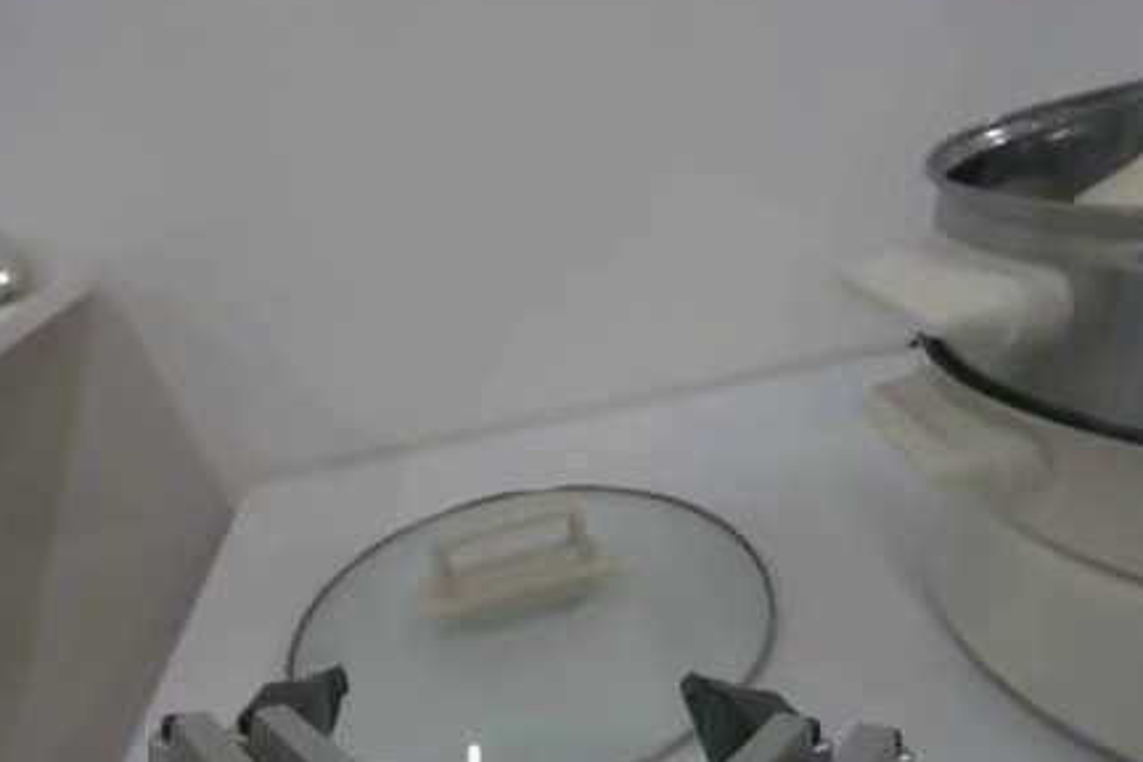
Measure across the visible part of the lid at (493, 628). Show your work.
True span: about 27.7 cm
Edge pixels: (300, 628), (771, 628)
Span in pixels = 771 - 300 = 471 px
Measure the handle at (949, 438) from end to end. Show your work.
True span: about 7.7 cm
Edge pixels: (872, 390), (1031, 490)
Span in pixels = sqrt((1031 - 872)^2 + (490 - 390)^2) = 188 px
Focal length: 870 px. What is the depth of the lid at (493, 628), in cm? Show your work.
Distance from the camera = focal length * true span / span in pixels = 870 * 27.7 / 471 = 51.2 cm
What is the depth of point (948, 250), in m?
0.33
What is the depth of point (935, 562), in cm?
43.8
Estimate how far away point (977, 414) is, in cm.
33.1
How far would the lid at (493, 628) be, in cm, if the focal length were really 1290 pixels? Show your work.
Distance from the camera = focal length * true span / span in pixels = 1290 * 27.7 / 471 = 75.9 cm
